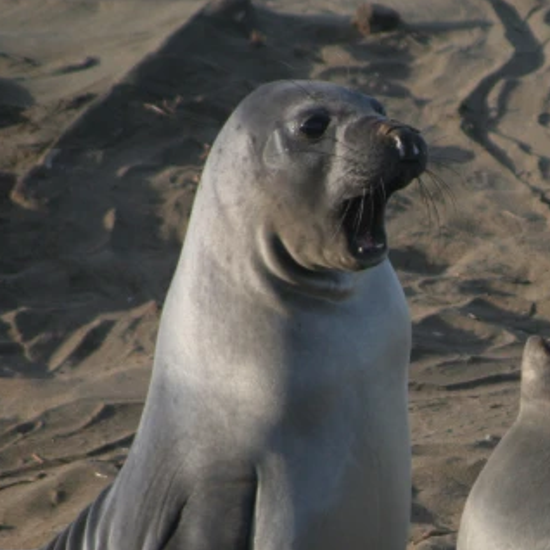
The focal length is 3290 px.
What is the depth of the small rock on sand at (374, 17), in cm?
2217.2
